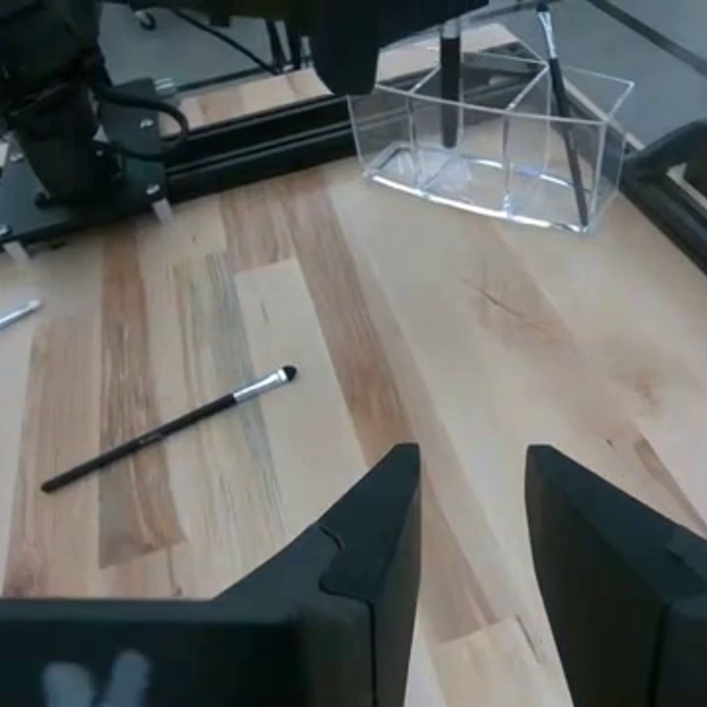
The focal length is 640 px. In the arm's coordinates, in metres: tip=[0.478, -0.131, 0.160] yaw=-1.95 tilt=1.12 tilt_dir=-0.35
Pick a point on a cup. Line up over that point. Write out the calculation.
Cup: pixel (499, 136)
Where the gripper would land: below the picture
Offset right in the picture ≈ 0.036 m
Offset up in the picture ≈ 0.312 m
Picture right, in the arm's axes = (cos(yaw), sin(yaw)) = (cos(-1.95), sin(-1.95)) = (-0.370, -0.929)
Picture up, in the arm's axes = (-sin(yaw), cos(yaw)) = (0.929, -0.370)
Move = offset right · picture right + offset up · picture up = 0.036 · (-0.370, -0.929) + 0.312 · (0.929, -0.370) = (0.277, -0.149) m
Goal = tip + move = (0.478, -0.131) + (0.277, -0.149) = (0.755, -0.280) m
Distance to move = √(0.277² + (-0.149)²) = 0.315 m
Already lined up (within 0.02 m)? 0.315 ≥ 0.02, so no
